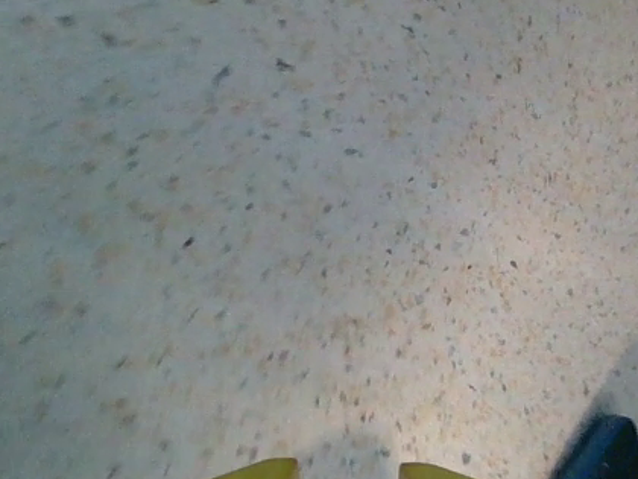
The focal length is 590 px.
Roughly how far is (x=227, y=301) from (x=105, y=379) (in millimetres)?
32

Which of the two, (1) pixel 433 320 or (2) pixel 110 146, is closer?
(2) pixel 110 146

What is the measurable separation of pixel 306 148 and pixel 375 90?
1.27 inches

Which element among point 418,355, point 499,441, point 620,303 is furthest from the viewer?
point 620,303

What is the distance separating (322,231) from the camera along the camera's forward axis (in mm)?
159

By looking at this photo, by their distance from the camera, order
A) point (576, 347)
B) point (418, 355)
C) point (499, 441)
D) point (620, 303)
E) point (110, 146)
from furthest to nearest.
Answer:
1. point (620, 303)
2. point (576, 347)
3. point (499, 441)
4. point (418, 355)
5. point (110, 146)

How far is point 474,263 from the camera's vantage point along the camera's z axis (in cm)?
19.7

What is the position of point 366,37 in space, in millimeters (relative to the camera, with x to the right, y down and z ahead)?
(14, -58, 173)

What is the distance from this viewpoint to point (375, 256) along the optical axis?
0.170 m

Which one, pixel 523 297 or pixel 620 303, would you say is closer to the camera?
pixel 523 297

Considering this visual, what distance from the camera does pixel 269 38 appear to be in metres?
0.152

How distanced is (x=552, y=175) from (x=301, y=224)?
122mm

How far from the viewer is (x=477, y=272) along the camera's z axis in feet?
0.648

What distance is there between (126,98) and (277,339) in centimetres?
6.6

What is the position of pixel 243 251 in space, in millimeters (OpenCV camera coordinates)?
(-18, 3, 144)

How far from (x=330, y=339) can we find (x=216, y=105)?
2.61 inches

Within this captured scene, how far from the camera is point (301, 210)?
15.5 cm

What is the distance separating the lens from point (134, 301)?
0.127m

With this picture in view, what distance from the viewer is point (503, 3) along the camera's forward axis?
21.4cm

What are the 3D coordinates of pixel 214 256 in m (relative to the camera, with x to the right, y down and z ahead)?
(-0.024, 0.004, 0.139)

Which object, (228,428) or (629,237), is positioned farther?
(629,237)

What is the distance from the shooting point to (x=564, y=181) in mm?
233

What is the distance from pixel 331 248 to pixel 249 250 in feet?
0.084
